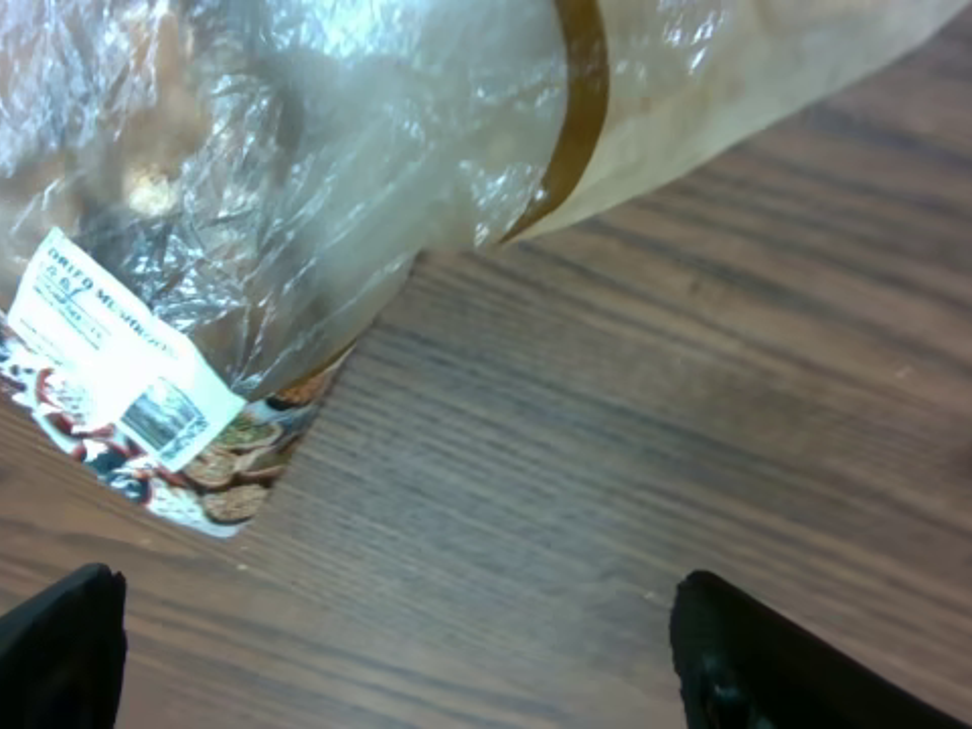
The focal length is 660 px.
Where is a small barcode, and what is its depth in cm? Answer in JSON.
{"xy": [167, 422], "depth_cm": 13.7}
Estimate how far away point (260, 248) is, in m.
0.119
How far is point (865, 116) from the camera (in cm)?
10.9
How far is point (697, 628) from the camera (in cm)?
8.8
